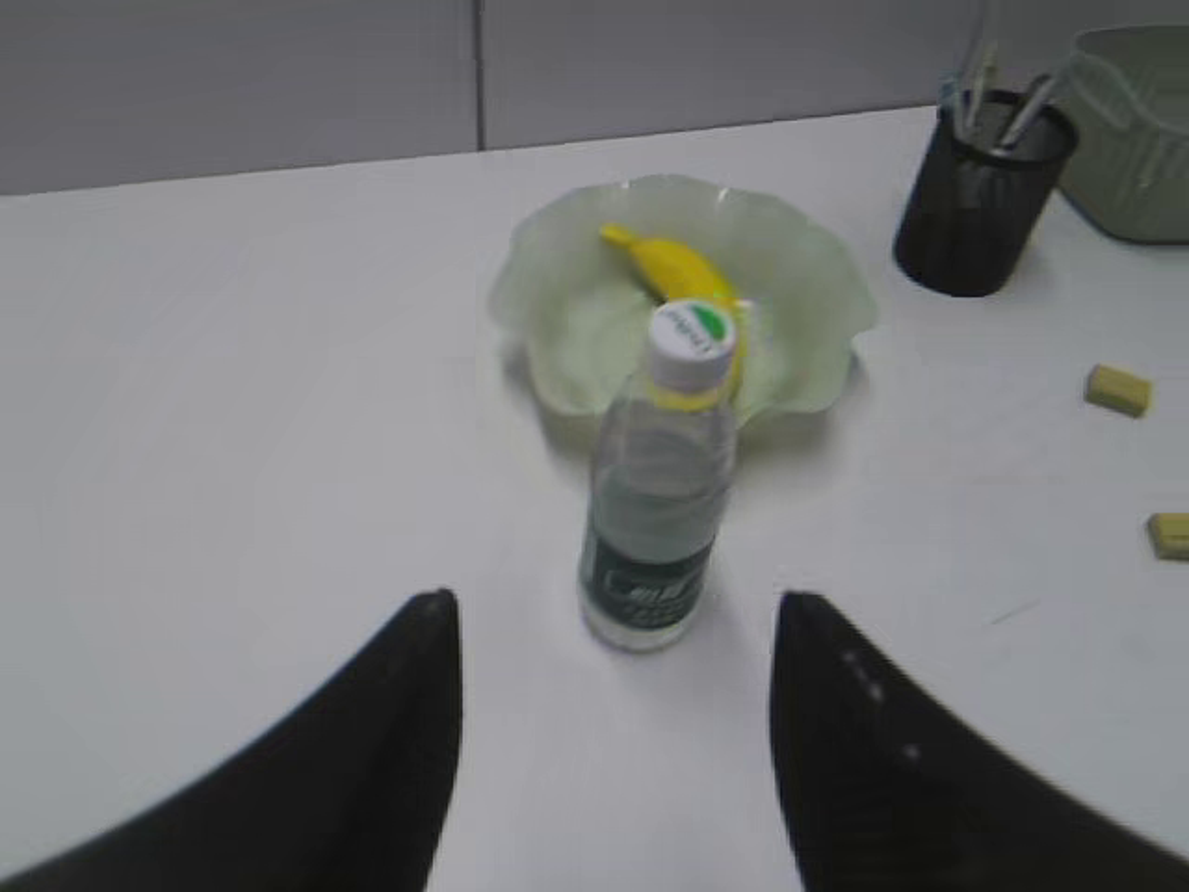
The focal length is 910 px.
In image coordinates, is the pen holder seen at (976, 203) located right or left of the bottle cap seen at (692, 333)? right
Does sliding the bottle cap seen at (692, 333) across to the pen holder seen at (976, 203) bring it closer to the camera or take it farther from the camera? farther
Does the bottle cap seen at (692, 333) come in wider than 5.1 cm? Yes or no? No
